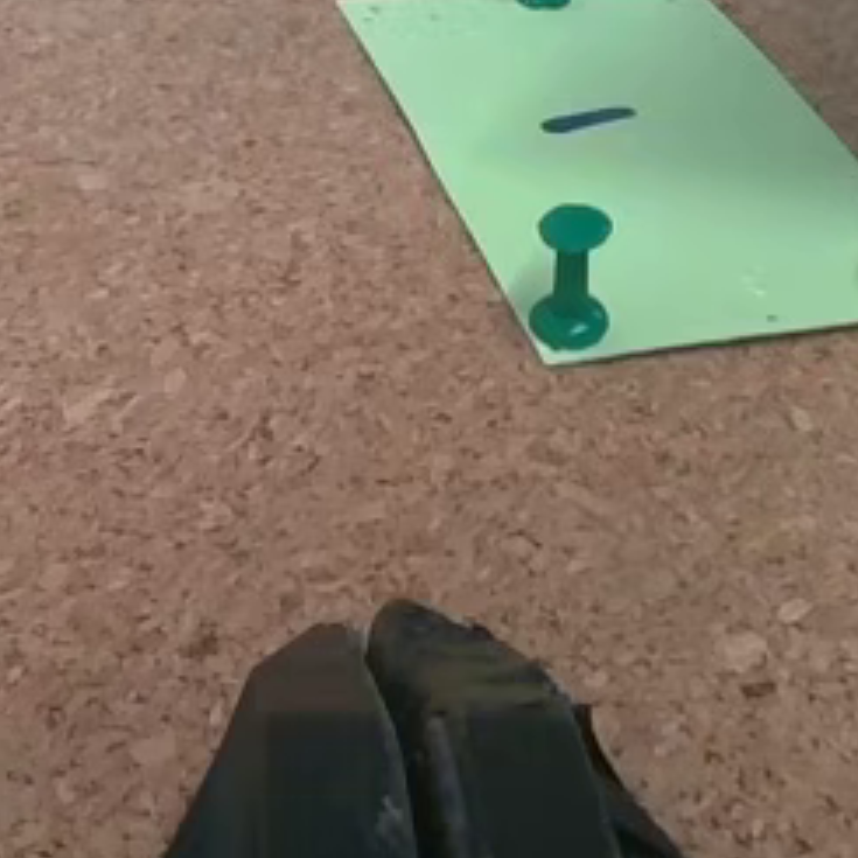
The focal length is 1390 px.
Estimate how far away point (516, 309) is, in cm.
14.0
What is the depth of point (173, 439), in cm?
12.6
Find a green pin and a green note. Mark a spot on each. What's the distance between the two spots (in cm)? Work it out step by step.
Green pin: pixel (569, 316), depth: about 13.7 cm
Green note: pixel (758, 229), depth: about 15.1 cm
Offset in the image plane: about 2.7 cm
Depth offset = 15.1 - 13.7 = 1.4 cm
Straight-line distance = sqrt(offset in the image plane^2 + depth offset^2) = sqrt(2.7^2 + 1.4^2) = 3.0 cm
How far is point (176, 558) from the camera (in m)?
0.117
